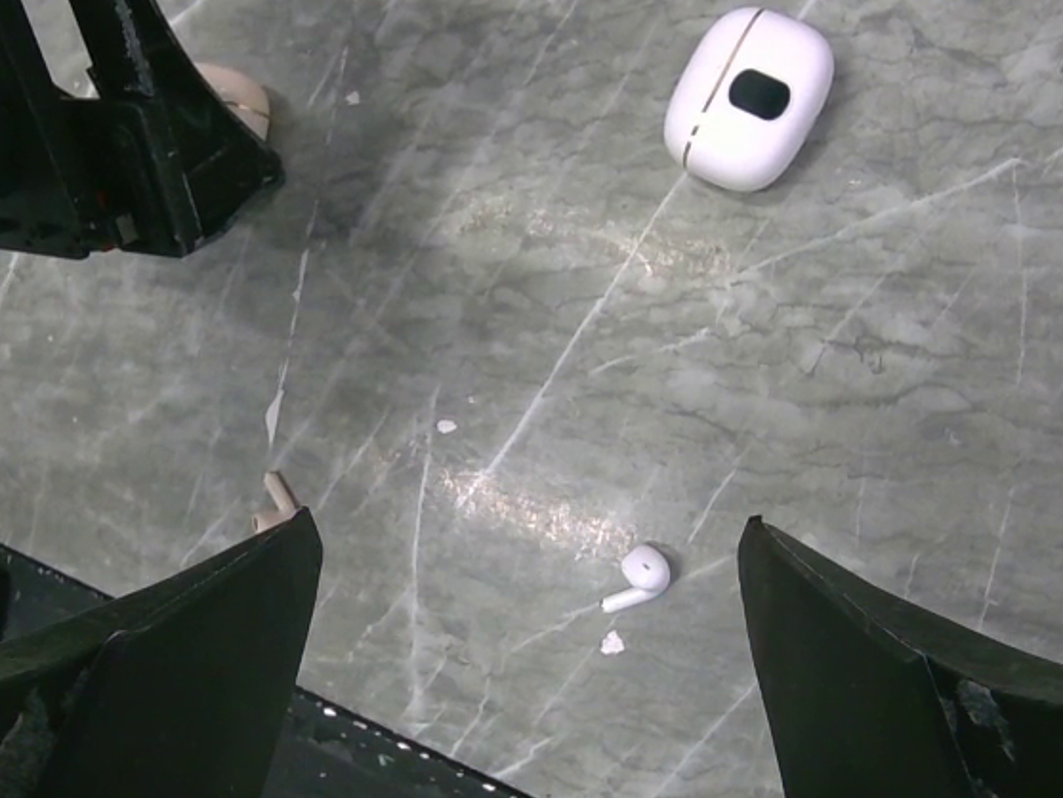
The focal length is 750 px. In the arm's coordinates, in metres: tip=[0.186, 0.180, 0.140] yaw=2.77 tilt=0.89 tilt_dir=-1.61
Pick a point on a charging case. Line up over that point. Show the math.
Charging case: pixel (752, 90)
Going straight down, the gripper lands at: (679, 479)
Offset right in the image ≈ 0.029 m
Offset up in the image ≈ 0.124 m
Image right, in the arm's axes = (cos(yaw), sin(yaw)) = (cos(2.77), sin(2.77)) = (-0.932, 0.363)
Image up, in the arm's axes = (-sin(yaw), cos(yaw)) = (-0.363, -0.932)
Move = offset right * image right + offset up * image up = 0.029 * (-0.932, 0.363) + 0.124 * (-0.363, -0.932) = (-0.072, -0.105) m
New position = tip + move = (0.186, 0.180) + (-0.072, -0.105) = (0.114, 0.075) m
Length of the move = sqrt((-0.072)^2 + (-0.105)^2) = 0.127 m
Lined up before moving (within 0.02 m)? 0.127 >= 0.02, so no
